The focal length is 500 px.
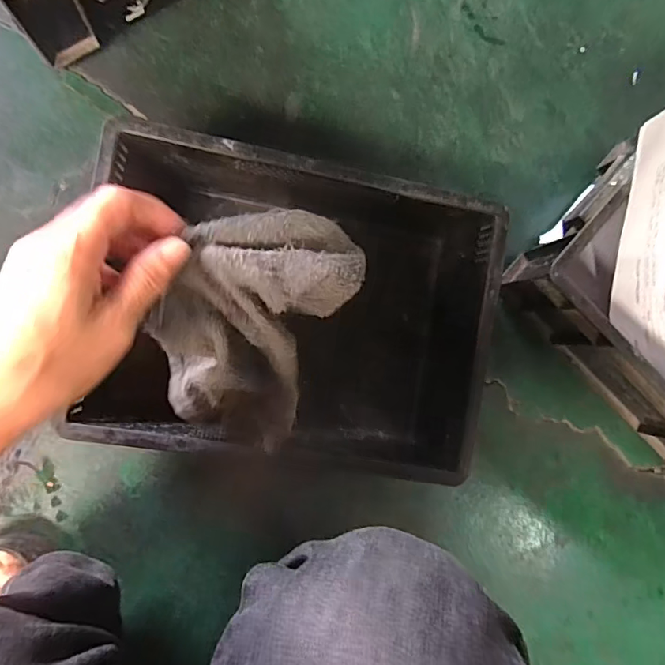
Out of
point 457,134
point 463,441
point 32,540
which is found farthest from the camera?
point 457,134

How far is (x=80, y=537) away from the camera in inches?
19.14

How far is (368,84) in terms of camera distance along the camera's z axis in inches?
21.13

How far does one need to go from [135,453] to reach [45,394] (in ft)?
1.008

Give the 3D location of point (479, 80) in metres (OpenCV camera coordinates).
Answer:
(0.165, -0.283, 0.560)

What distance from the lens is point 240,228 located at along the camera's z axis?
0.276 meters

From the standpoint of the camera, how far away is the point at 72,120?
49.1 cm

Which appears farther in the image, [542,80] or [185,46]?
[542,80]

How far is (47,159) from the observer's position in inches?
19.28

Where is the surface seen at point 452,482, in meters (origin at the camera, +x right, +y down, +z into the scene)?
(0.103, 0.129, 0.428)

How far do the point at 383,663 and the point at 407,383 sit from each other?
0.379 m

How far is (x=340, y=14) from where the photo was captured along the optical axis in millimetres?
538

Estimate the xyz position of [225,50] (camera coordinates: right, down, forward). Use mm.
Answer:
(-110, -290, 513)

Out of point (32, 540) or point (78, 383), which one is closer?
point (78, 383)

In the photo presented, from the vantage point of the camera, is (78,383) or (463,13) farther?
(463,13)

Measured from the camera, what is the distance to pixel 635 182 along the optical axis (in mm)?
453

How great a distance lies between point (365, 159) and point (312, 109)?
0.249 ft

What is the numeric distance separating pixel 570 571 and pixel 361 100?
1.915ft

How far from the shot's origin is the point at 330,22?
0.534 metres

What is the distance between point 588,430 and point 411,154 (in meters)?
0.374

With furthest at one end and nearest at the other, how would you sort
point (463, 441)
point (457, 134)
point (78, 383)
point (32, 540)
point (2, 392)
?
point (457, 134)
point (32, 540)
point (463, 441)
point (78, 383)
point (2, 392)

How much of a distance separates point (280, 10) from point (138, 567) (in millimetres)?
588

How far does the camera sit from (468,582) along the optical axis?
0.699 ft
